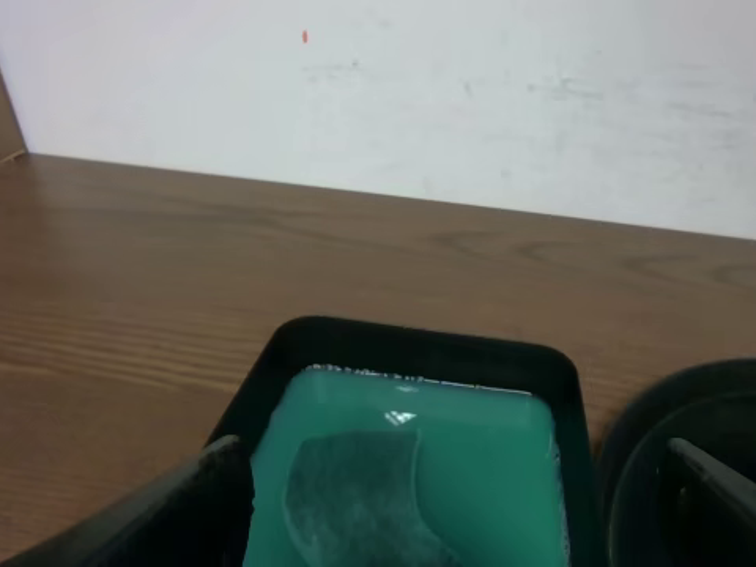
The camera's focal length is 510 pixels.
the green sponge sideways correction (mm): 42 left
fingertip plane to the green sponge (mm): 84
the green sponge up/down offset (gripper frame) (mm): 123 down
